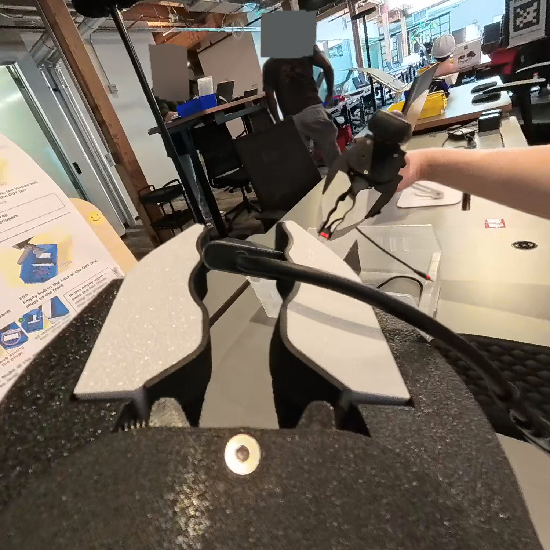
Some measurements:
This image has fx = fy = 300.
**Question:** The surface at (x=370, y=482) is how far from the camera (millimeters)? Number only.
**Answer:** 52

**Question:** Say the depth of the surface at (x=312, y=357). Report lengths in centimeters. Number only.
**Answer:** 7.3

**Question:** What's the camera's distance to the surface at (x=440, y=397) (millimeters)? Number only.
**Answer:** 69

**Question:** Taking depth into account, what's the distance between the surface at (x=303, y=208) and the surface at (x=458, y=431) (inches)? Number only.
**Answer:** 46.2

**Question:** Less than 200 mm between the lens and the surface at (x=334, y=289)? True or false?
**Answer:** true

